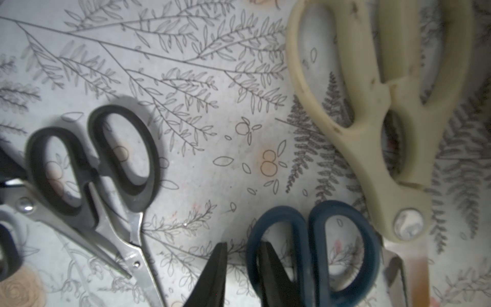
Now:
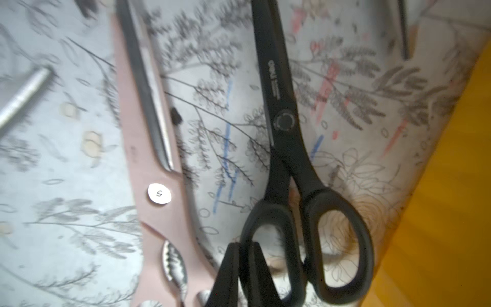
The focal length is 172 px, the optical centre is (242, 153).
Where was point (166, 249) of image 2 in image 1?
out of view
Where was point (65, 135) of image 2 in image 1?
out of view
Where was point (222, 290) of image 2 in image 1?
on the gripper
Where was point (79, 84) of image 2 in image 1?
out of view
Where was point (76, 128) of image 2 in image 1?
out of view
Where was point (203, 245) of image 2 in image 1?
out of view
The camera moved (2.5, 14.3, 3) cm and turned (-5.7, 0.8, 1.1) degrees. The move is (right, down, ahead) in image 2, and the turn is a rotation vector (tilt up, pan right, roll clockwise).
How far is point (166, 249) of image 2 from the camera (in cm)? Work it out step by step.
Match in image 1: out of view, so can't triangulate
Depth by eye ≈ 10.1 cm
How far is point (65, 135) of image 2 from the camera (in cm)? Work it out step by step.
Match in image 1: out of view, so can't triangulate
Depth by eye ≈ 9.1 cm
